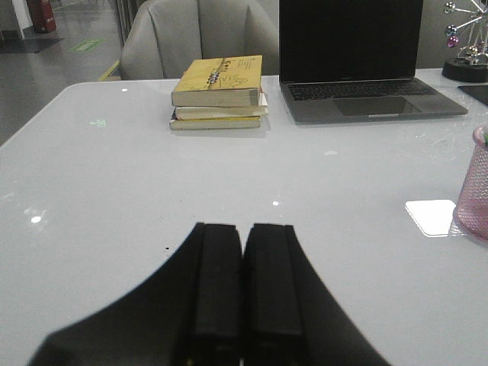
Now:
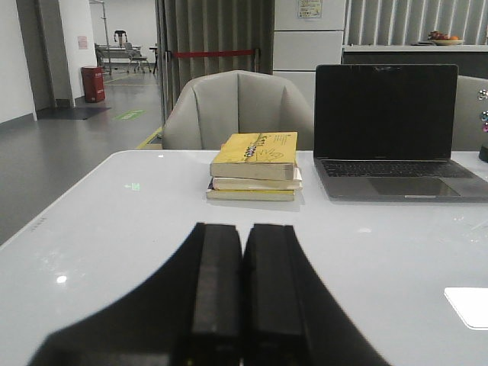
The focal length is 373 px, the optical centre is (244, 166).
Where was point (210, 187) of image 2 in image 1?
[173, 117]
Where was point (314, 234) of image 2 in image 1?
[280, 159]
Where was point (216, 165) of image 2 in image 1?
[178, 94]
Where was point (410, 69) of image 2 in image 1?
out of view
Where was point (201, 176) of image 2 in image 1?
[164, 107]
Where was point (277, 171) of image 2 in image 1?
[242, 97]
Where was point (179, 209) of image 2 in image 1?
[142, 142]
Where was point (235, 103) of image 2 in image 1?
[197, 26]
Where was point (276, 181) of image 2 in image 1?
[241, 107]
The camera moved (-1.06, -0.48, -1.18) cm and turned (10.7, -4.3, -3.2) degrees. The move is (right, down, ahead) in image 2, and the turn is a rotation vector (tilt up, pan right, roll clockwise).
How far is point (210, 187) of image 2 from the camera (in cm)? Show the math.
Same point in image 1: (173, 117)
Lens distortion: small
Corrected for the turn = (173, 117) rotated by (-10.7, 4.3, 3.2) degrees = (203, 184)
Shift in x = 203 - 210 = -7 px, too small to triangulate
Depth ≈ 66.3 cm
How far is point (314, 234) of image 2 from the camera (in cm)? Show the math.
Same point in image 1: (280, 159)
Lens distortion: small
Corrected for the turn = (280, 159) rotated by (-10.7, 4.3, 3.2) degrees = (308, 232)
Shift in x = 308 - 314 = -6 px, too small to triangulate
Depth ≈ 53.6 cm
